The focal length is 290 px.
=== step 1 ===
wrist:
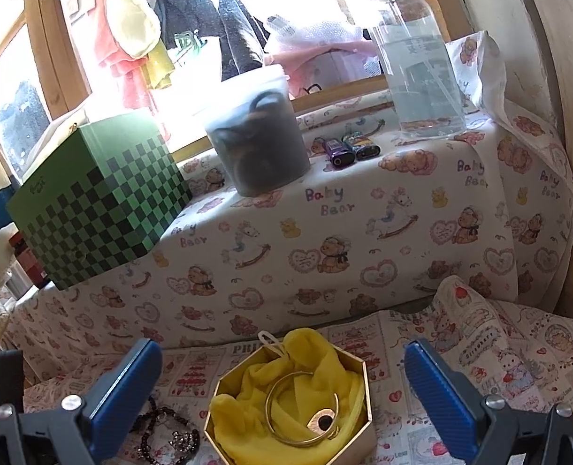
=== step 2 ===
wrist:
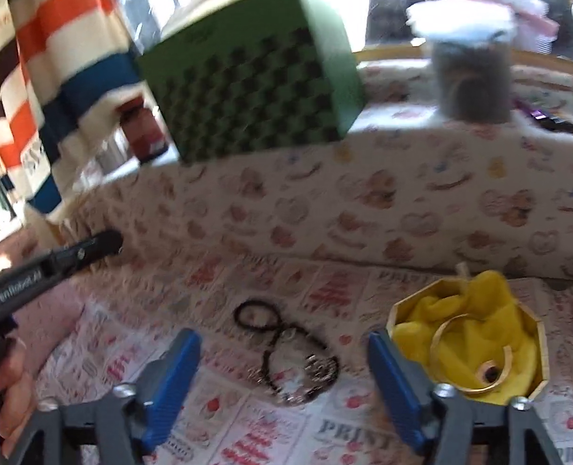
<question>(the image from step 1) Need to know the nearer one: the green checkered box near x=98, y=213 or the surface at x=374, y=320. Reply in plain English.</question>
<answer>Pretty sure it's the green checkered box near x=98, y=213.</answer>
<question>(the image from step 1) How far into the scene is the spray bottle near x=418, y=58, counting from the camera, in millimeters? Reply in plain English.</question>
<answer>Approximately 209 millimeters.</answer>
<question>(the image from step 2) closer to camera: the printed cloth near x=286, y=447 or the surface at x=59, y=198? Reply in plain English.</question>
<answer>The nearer one is the printed cloth near x=286, y=447.</answer>
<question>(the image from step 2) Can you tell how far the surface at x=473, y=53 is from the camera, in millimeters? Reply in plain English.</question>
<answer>About 153 millimeters.</answer>
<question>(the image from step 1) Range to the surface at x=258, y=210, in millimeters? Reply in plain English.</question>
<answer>Maybe 237 millimeters.</answer>
